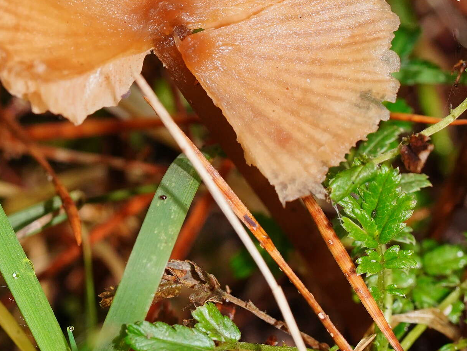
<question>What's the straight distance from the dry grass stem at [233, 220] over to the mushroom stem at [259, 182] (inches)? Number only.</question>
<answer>0.2</answer>
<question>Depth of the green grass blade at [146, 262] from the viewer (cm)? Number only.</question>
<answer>6.8</answer>
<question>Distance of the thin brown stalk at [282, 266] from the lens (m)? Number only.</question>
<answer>0.070</answer>
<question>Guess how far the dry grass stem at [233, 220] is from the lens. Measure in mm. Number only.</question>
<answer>67</answer>
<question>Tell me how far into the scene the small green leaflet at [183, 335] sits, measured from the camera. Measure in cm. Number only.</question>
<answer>6.5</answer>
